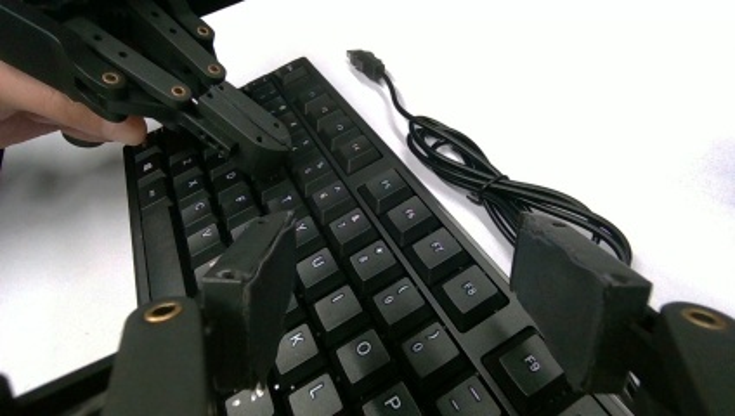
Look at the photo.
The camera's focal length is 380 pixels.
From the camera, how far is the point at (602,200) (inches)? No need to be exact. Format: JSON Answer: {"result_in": 6}
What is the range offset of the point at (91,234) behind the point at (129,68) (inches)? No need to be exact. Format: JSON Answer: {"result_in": 2}
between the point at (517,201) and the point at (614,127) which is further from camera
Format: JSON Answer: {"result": "point at (614,127)"}
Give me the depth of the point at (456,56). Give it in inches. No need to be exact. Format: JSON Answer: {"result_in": 10}
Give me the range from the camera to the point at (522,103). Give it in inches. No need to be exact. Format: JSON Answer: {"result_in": 8}
